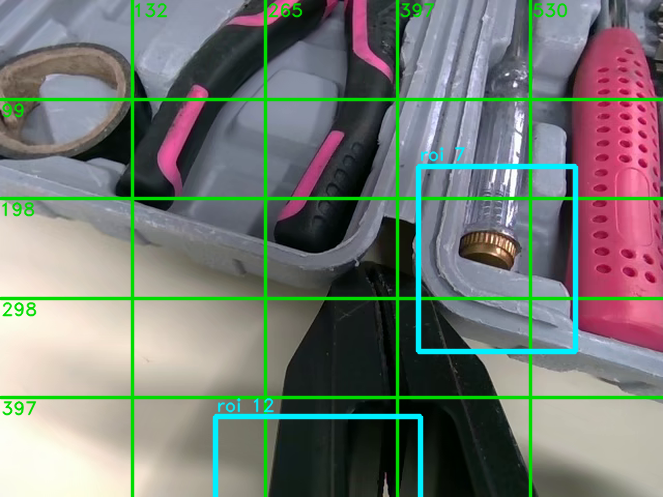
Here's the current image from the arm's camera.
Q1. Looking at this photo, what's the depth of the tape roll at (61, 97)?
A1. 110 mm

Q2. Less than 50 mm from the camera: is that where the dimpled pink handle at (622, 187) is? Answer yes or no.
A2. No

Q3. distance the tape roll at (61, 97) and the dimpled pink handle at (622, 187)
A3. 145 mm

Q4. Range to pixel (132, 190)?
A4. 93 mm

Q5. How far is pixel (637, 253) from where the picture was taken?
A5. 84 mm

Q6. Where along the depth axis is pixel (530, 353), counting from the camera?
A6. 83 mm

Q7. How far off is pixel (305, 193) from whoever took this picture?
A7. 91 mm

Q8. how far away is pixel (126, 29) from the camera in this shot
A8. 126 mm

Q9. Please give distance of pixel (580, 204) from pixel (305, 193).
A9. 66 mm

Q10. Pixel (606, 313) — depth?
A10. 79 mm

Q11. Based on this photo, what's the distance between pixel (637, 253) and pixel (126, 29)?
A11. 152 mm

